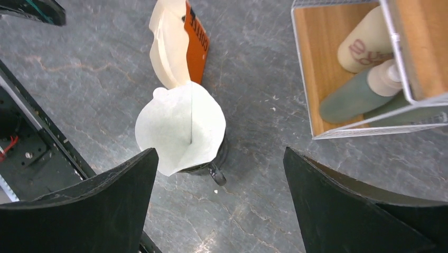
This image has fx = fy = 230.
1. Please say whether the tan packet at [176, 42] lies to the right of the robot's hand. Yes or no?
No
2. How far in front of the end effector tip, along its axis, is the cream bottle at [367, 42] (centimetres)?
27.1cm
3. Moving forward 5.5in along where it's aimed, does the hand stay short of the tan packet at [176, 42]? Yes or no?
Yes
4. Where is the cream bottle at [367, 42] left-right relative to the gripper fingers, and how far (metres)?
Right by 0.249m
